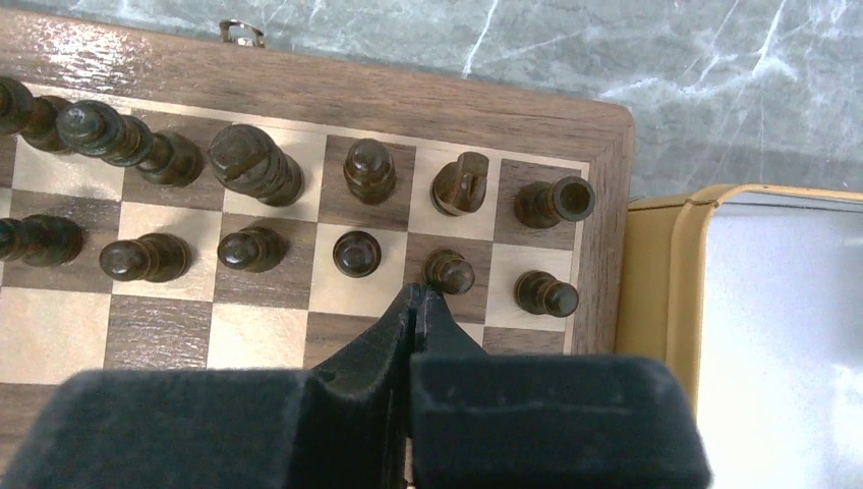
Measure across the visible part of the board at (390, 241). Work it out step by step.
Real size ≈ 18.2 cm
Edge pixels: (87, 241), (621, 241)
Apparent size = 621 - 87 = 534 px
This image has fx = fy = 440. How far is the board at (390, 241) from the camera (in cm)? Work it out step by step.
Depth = focal length × real size / apparent size = 440 × 18.2 / 534 = 15.0 cm
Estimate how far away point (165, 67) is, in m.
0.141
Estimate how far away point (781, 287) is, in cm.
20.5
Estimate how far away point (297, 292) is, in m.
0.148
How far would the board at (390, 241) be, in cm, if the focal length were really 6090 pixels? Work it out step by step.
Depth = focal length × real size / apparent size = 6090 × 18.2 / 534 = 207.6 cm
